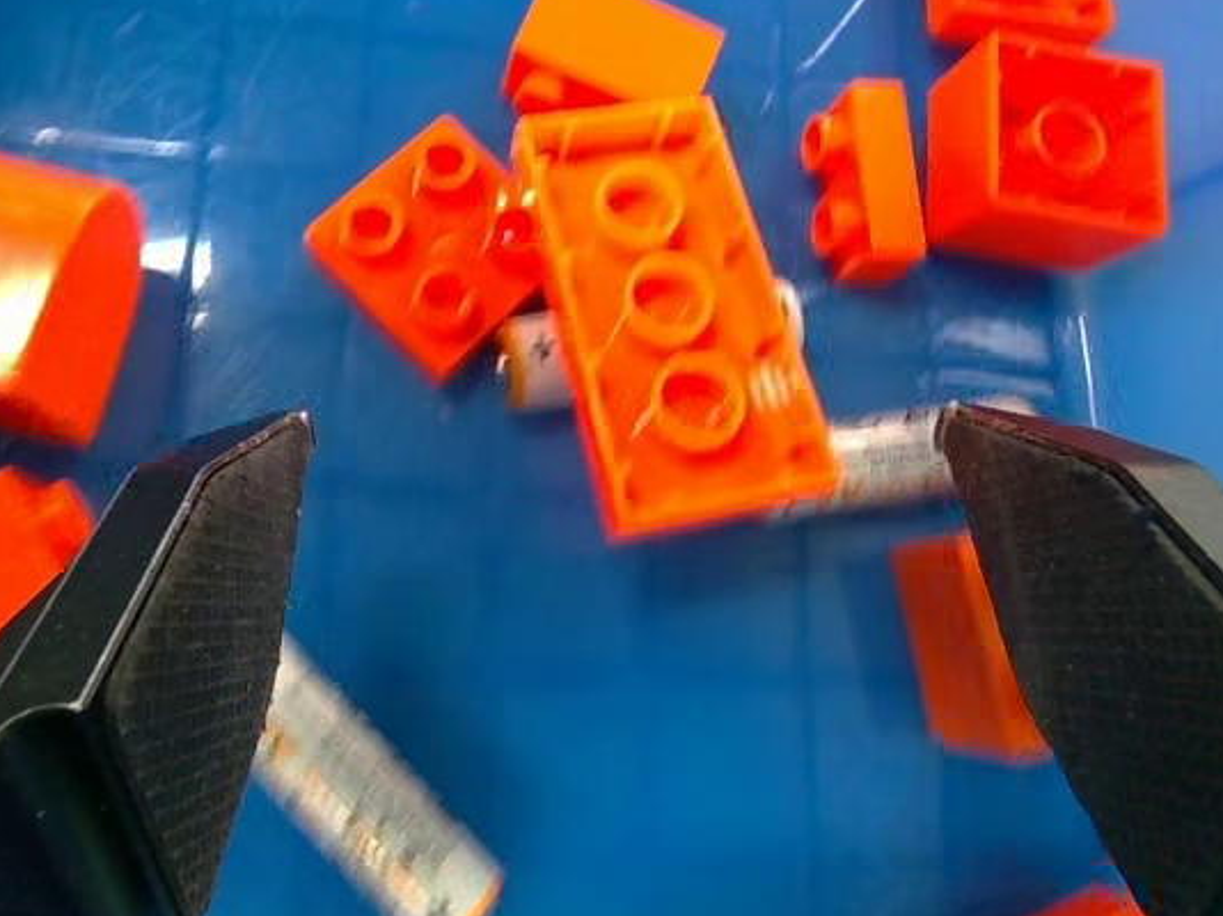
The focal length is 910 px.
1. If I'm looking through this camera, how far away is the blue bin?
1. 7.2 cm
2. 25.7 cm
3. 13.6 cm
3
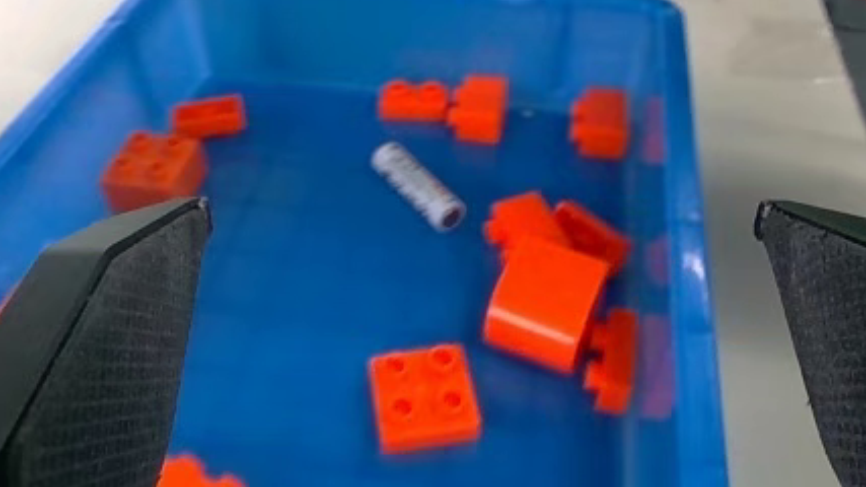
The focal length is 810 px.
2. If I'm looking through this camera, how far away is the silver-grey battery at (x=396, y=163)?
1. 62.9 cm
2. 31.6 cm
2
